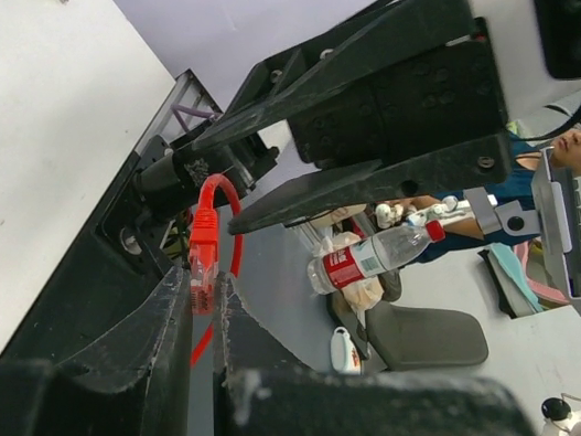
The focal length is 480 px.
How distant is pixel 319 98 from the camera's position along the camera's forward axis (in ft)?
0.669

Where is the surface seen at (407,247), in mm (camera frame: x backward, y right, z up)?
(-792, 182, -48)

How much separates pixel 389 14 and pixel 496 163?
0.250 feet

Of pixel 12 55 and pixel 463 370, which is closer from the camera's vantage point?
pixel 12 55

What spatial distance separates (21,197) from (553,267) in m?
0.608

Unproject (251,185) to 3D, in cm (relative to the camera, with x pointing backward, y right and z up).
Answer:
(-45.8, -3.8, 3.1)

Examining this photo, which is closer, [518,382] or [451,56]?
[451,56]

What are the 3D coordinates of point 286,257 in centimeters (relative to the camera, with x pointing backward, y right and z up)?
(-79.0, -1.0, -6.5)

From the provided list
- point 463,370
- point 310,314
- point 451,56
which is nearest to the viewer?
point 451,56

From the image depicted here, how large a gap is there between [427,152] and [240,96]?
3.47 inches

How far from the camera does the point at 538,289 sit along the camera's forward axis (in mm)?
2565

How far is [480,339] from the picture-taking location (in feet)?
7.872

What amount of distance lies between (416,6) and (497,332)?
8.517 feet

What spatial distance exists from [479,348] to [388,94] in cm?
237.0

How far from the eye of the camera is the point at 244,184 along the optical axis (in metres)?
0.453

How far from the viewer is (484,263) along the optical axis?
279.4 cm

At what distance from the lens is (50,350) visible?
338mm

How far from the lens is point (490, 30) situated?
0.685ft

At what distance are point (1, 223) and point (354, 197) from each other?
284 mm

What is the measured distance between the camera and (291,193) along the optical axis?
0.217 meters

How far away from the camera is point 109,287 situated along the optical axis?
42.0cm

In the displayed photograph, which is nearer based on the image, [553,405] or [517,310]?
[553,405]

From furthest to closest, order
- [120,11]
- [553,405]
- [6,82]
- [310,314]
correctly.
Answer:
[310,314]
[120,11]
[553,405]
[6,82]
